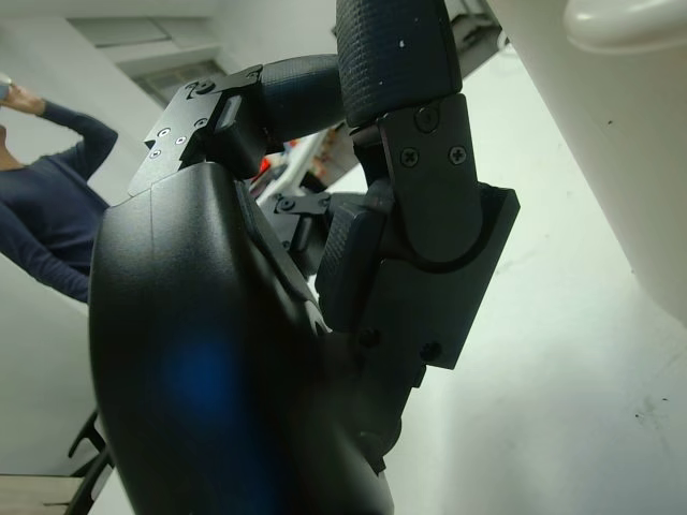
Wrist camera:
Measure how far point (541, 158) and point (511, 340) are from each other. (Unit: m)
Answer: approx 0.171m
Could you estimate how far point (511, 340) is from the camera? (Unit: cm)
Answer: Its depth is about 17.8cm.
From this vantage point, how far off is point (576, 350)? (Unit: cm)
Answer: Its depth is about 15.2cm.
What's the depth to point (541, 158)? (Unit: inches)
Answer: Its depth is about 10.5in.
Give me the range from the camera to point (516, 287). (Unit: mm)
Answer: It's 199mm away.
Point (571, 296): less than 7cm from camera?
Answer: no
